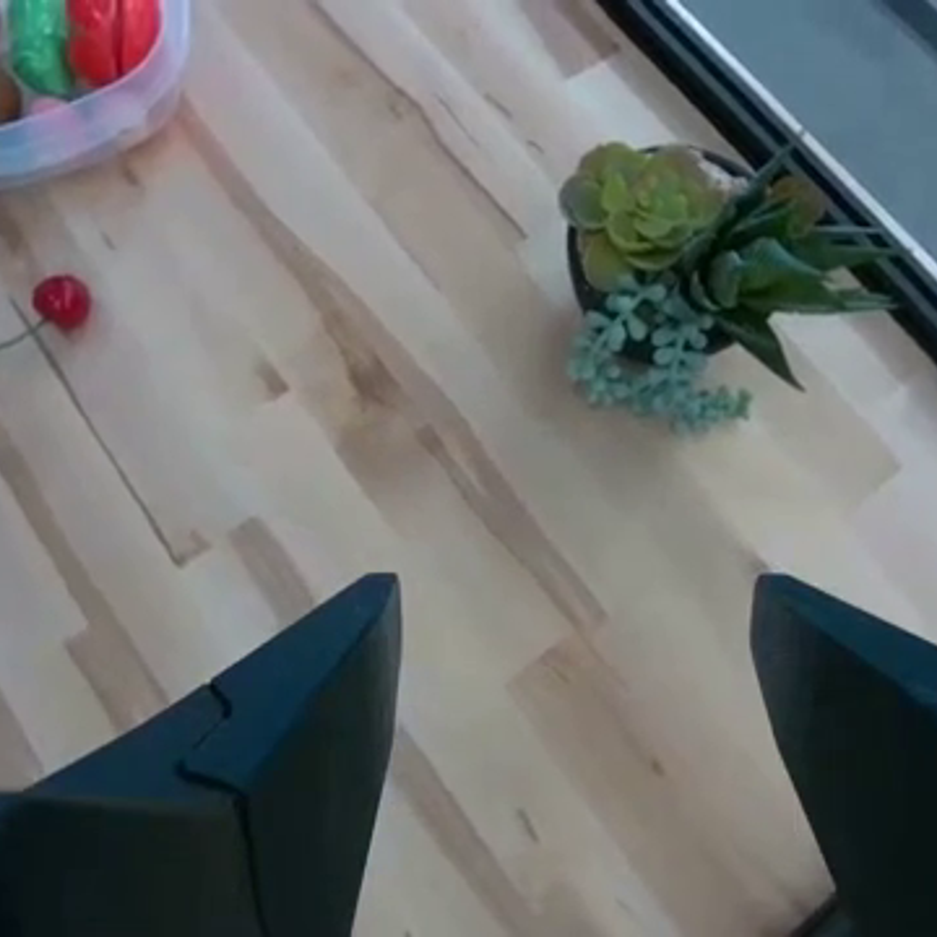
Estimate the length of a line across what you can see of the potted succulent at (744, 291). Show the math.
Real size: about 12.9 cm
Edges: (575, 284), (887, 297)
Size in the image = sqrt((887 - 575)^2 + (297 - 284)^2) = 312 px
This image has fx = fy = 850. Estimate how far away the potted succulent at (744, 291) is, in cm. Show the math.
Depth = focal length * real size / size in the image = 850 * 12.9 / 312 = 35.1 cm
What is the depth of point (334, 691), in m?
0.076
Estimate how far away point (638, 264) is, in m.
0.356
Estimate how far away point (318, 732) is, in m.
0.072
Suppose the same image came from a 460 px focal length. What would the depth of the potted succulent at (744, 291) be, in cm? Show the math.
Depth = focal length * real size / size in the image = 460 * 12.9 / 312 = 19.0 cm
